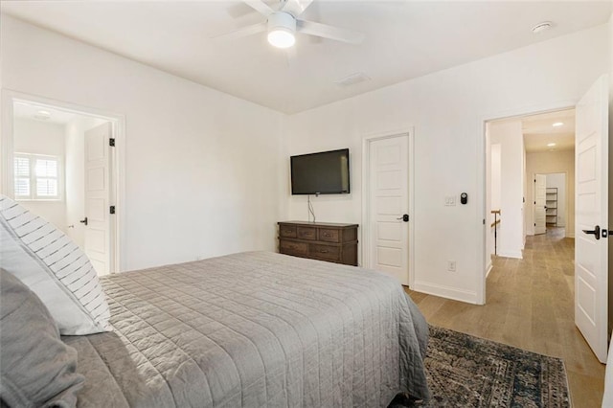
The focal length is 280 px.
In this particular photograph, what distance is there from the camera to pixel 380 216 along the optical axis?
4094 mm

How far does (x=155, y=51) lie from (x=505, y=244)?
6.81 meters

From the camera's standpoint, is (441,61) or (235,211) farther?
(235,211)

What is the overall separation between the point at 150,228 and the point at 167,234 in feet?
0.68

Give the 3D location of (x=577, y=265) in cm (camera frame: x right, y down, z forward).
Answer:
(249, 57, 260)

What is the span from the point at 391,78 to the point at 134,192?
3.39 metres

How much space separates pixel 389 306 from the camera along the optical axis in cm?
151

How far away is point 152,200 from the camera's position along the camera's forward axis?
3332 mm

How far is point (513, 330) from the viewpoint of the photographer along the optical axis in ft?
8.28

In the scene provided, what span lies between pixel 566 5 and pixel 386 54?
4.70 ft

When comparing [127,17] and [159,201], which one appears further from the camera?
[159,201]

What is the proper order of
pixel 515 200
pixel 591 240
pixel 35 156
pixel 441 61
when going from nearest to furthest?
pixel 591 240
pixel 441 61
pixel 35 156
pixel 515 200

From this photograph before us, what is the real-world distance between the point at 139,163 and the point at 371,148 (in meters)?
3.04

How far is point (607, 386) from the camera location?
1010mm

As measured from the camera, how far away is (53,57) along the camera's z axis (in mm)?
2613

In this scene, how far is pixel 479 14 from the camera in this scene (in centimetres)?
235

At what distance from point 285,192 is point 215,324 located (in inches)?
163

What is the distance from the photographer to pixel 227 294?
139 cm

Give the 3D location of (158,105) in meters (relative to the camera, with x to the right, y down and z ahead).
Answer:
(-1.77, -1.17, 3.36)

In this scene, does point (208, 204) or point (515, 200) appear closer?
point (208, 204)

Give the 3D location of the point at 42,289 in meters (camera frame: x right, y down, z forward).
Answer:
(-0.79, 0.26, 0.85)

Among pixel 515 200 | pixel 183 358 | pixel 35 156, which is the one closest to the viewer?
pixel 183 358

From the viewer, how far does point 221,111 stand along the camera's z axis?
160 inches
